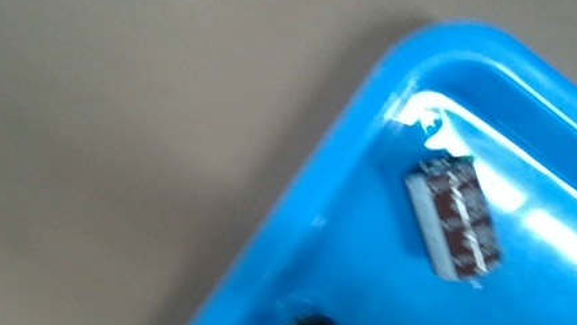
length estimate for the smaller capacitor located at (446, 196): 5.0 cm.
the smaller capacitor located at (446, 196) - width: 2.7 cm.
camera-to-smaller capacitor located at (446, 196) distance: 20.3 cm.
